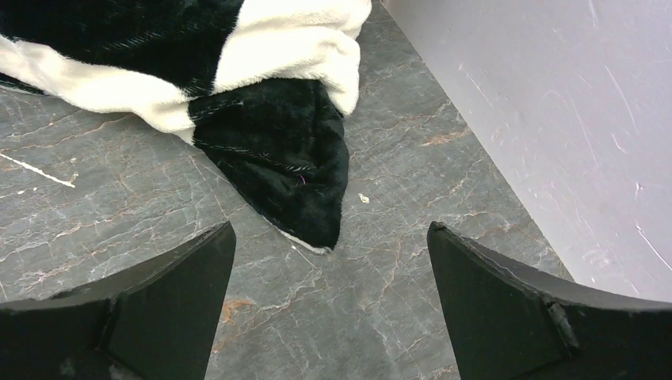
1. How far from the camera would you say the surface at (563,118) is (m)?
About 0.302 m from the camera.
2. How far from the camera would you say the surface at (452,93) is (m)?
About 0.417 m from the camera.
3. How far from the camera would you say the surface at (561,254) is (m)?
About 0.294 m from the camera.
4. How far from the camera would you say the surface at (139,51) is (m)?
About 0.190 m from the camera.
5. How far from the camera would you say the surface at (470,260) is (m)?
About 0.104 m from the camera.
6. How far from the camera would you say the surface at (89,55) is (m)?
About 0.191 m from the camera.
7. What's the distance from my viewpoint to the surface at (498,52) (m)?
About 0.354 m from the camera.
8. How long would a straight line from the surface at (563,118) to the surface at (452,93) be (m)?
Close to 0.139 m.
